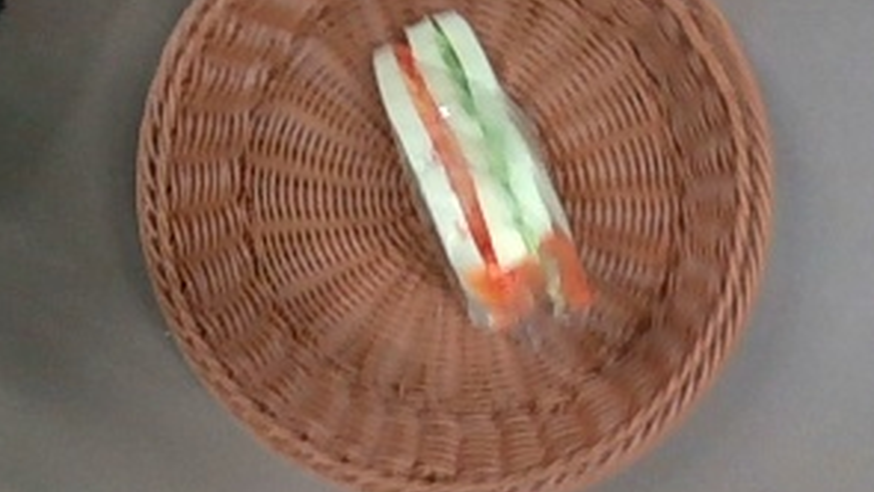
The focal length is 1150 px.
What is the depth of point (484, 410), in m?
0.595
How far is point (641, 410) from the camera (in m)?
0.549
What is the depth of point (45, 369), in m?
0.627
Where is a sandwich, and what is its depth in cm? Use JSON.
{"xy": [478, 208], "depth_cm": 47.1}
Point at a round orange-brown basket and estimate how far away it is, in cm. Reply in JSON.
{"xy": [312, 327], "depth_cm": 59.3}
